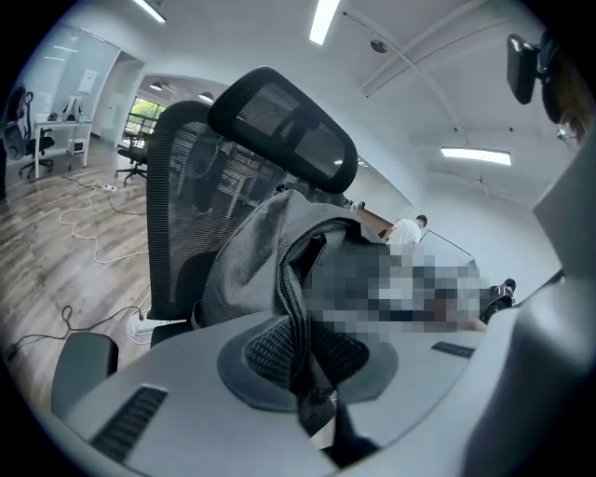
distance the spot at column 169, row 229 to the strap at column 296, row 306: 30 centimeters
the strap at column 296, row 306 distance from lens: 9 centimeters
farther of the spot at column 399, row 177 and the spot at column 239, row 211: The spot at column 399, row 177
the spot at column 375, row 150 vs the spot at column 365, row 197 nearer: The spot at column 375, row 150
which farther the spot at column 196, row 242 vs the spot at column 169, row 229: The spot at column 196, row 242
the spot at column 375, row 150 to the spot at column 196, row 242 dist: 363 centimeters
distance from camera to the spot at column 412, row 200: 321 centimeters
the spot at column 399, row 177 ↔ the spot at column 412, row 200 distance: 84 centimeters
